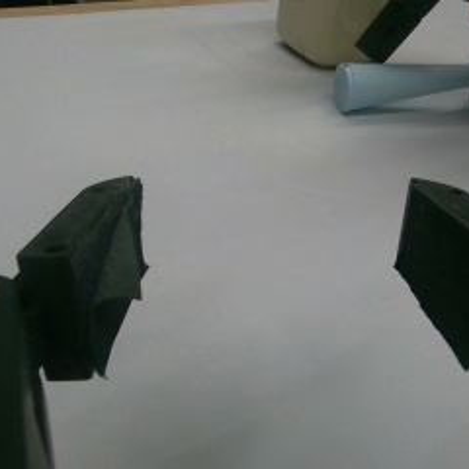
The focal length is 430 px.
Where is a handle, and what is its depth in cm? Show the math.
Location: (372, 85)
Opposite edges: (335, 86), (466, 86)
Size in pixels = 466 - 335 = 131 px
Actual size ≈ 9.0 cm
Depth = focal length × actual size / size in pixels = 430 × 9.0 / 131 = 29.5 cm
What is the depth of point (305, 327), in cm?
16.0
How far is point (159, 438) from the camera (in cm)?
12.7
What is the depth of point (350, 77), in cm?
27.1
